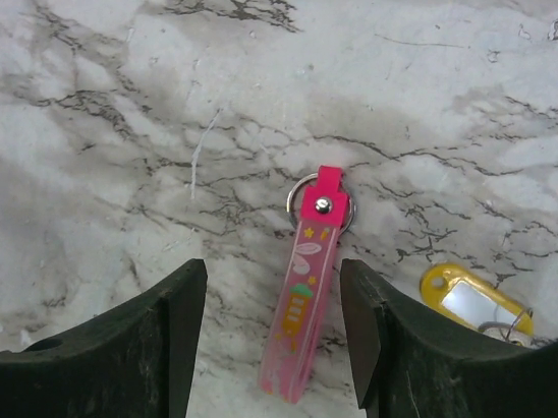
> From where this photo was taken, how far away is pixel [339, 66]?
about 17.0 centimeters
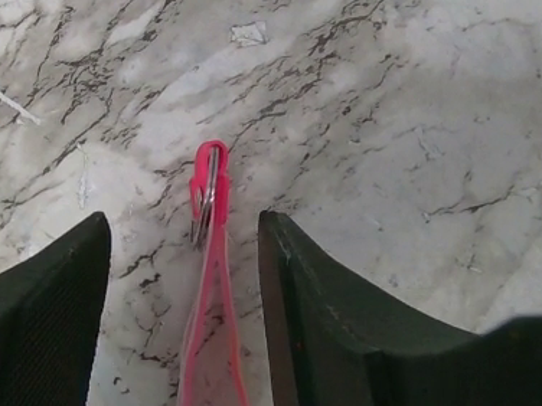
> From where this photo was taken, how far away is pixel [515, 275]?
about 18.3 centimeters
